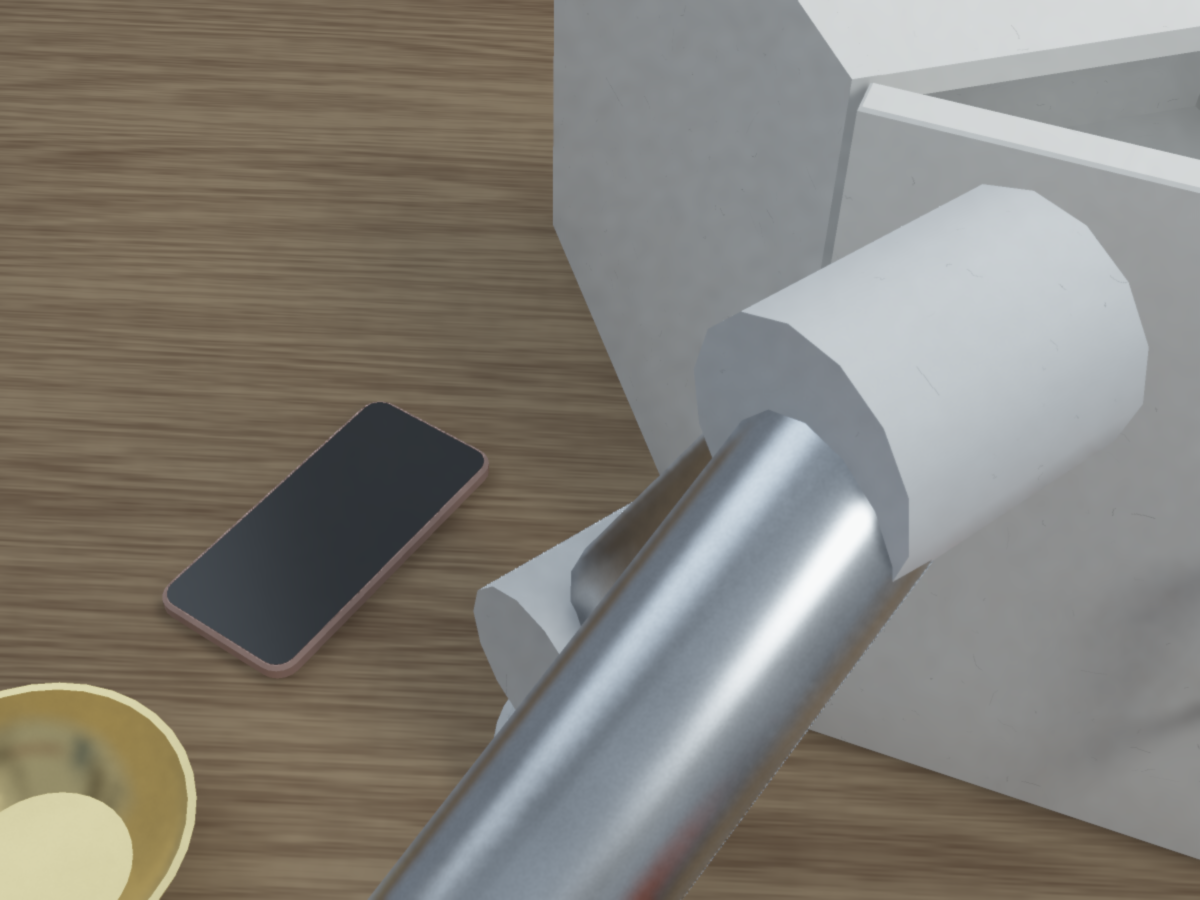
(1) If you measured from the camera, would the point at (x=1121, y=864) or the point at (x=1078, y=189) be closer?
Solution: the point at (x=1078, y=189)
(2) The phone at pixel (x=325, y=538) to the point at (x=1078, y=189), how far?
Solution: 38.1 cm
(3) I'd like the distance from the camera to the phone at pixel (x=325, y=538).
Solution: 70.0 cm
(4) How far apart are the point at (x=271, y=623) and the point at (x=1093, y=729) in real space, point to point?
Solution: 32.7 cm
